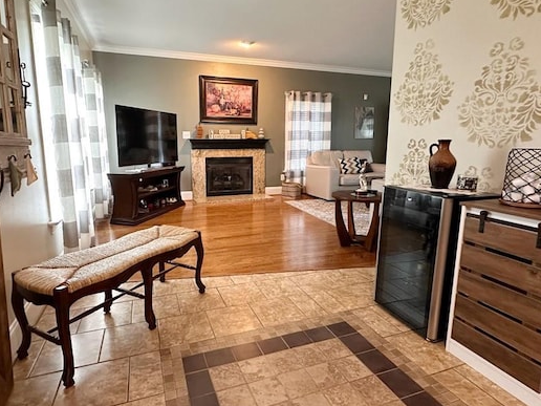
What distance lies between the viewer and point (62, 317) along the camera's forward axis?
1288mm

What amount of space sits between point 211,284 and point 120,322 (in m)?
0.71

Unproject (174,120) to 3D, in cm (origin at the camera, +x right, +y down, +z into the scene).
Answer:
(-165, -142, 496)

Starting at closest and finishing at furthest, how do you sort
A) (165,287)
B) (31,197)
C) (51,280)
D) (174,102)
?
(51,280) < (31,197) < (165,287) < (174,102)

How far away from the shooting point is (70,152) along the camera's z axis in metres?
2.30

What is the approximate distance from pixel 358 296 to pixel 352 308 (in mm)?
190

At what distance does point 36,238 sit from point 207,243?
5.28ft

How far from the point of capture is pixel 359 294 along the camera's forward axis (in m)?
2.31

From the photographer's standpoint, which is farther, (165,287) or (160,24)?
(160,24)

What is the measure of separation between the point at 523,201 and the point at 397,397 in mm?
1030

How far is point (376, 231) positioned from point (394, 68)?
157 cm

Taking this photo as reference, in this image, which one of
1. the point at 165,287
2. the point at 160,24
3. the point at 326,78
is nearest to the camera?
the point at 165,287

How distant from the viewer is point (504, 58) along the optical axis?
1611 millimetres

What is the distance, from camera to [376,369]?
5.14 ft

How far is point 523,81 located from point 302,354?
5.80 feet

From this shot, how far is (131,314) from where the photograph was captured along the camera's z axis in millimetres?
1927

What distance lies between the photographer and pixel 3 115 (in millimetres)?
1460

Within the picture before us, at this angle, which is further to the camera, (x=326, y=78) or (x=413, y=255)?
(x=326, y=78)

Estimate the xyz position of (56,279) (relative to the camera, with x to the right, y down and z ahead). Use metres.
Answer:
(-1.01, 0.36, 1.36)

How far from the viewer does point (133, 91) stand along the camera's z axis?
4865 mm

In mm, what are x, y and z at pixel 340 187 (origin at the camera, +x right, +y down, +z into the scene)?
(1268, -305, 5672)

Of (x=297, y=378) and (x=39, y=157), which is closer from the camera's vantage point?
(x=297, y=378)

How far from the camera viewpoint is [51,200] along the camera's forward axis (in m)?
2.20
